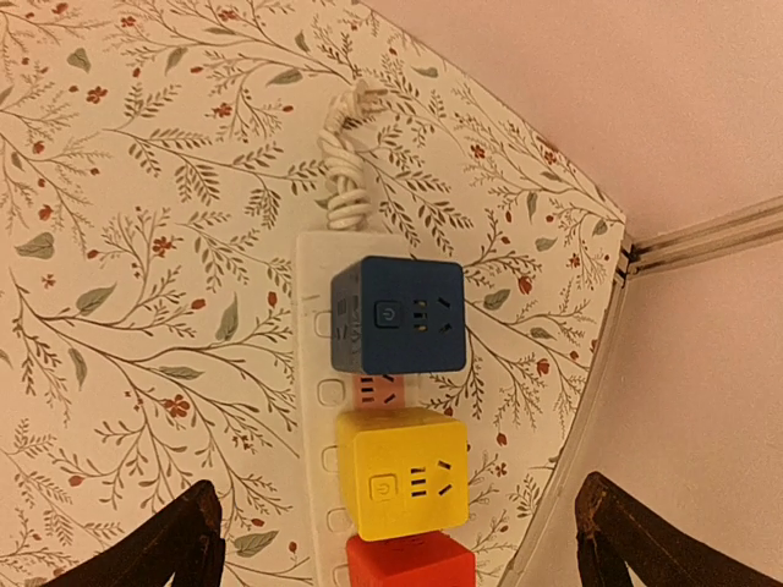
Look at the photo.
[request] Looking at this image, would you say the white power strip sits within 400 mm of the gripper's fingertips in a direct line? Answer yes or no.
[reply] yes
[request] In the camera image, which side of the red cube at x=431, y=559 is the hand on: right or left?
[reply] left
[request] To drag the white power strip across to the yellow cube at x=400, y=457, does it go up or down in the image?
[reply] down
